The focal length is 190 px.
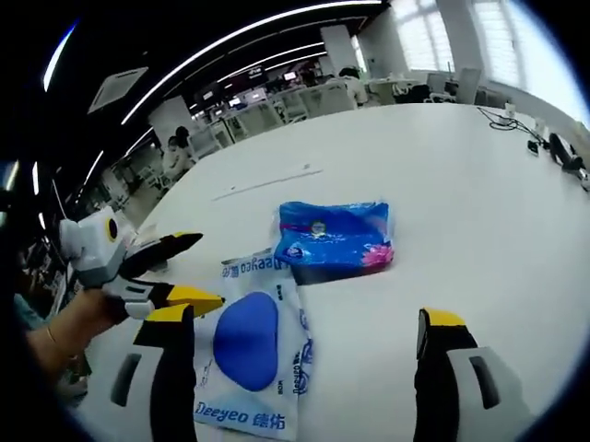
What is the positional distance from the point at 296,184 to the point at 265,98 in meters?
3.249

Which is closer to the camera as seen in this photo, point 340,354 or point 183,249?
point 340,354

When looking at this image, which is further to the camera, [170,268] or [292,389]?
[170,268]

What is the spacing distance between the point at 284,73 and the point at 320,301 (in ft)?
20.884

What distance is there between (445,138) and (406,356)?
0.515 m

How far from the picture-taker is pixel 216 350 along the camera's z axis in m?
0.163

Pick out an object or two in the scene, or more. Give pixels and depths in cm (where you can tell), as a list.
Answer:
- white table (479, 183)
- white Deeyeo pack (248, 354): 15.5 cm
- blue packet (335, 239): 22.4 cm

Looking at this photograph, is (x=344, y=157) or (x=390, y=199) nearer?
(x=390, y=199)

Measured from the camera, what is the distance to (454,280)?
15.5 centimetres

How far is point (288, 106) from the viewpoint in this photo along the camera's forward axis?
2.662 metres

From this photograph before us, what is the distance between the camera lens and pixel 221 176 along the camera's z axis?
0.598 metres

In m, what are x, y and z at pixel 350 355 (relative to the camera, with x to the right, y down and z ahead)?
(0.043, 0.118, 0.142)

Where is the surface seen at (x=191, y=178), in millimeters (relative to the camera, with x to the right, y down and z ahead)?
(-511, -212, 765)

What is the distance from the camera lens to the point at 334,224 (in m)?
0.233

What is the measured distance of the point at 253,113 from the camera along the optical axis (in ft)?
5.494

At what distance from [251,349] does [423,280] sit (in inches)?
7.47

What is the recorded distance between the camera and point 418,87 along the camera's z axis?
61.68 inches

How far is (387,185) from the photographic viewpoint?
30.4 cm
